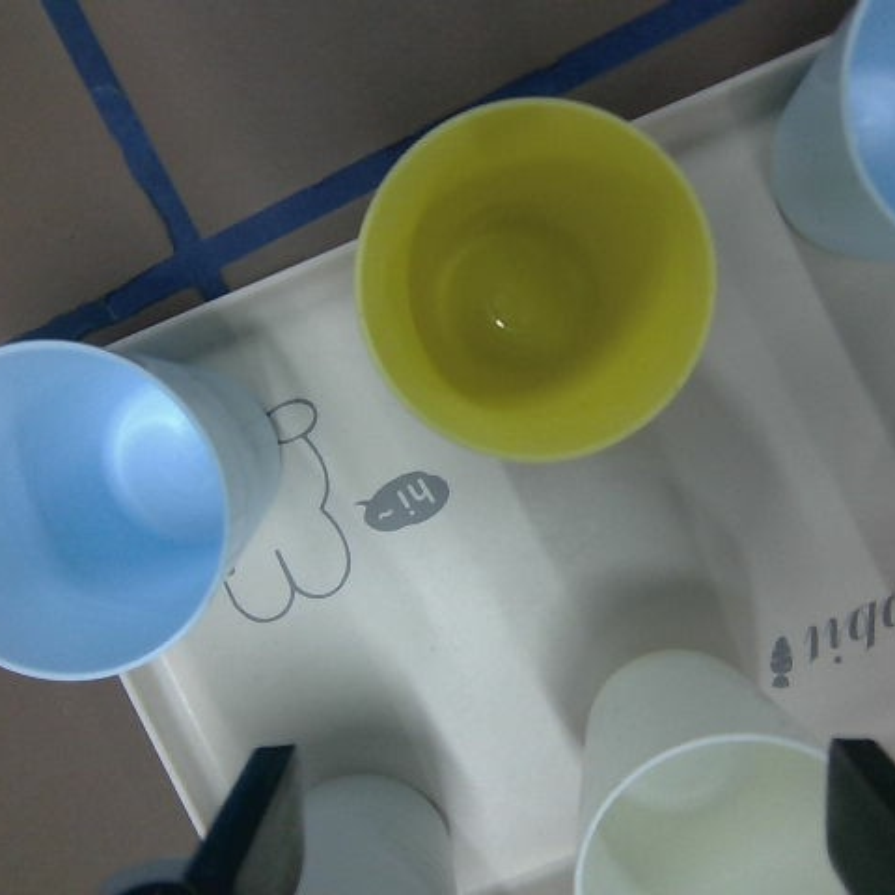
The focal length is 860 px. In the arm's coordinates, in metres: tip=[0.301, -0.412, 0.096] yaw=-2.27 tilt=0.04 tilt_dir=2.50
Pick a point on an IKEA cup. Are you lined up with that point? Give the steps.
IKEA cup: at (79, 485)
Where the gripper would land: (532, 596)
Error right in the picture ≈ -0.124 m
Error up in the picture ≈ 0.038 m
Picture right, in the arm's axes = (cos(yaw), sin(yaw)) = (cos(-2.27), sin(-2.27)) = (-0.644, -0.765)
Picture up, in the arm's axes = (-sin(yaw), cos(yaw)) = (0.765, -0.644)
Move = error right × picture right + error up × picture up = -0.124 × (-0.644, -0.765) + 0.038 × (0.765, -0.644) = (0.109, 0.070) m
Goal = tip + move = (0.301, -0.412) + (0.109, 0.070) = (0.410, -0.342) m
Length of the move = √(0.109² + 0.070²) = 0.130 m
Lined up (within 0.02 m)? 0.130 ≥ 0.02, so no
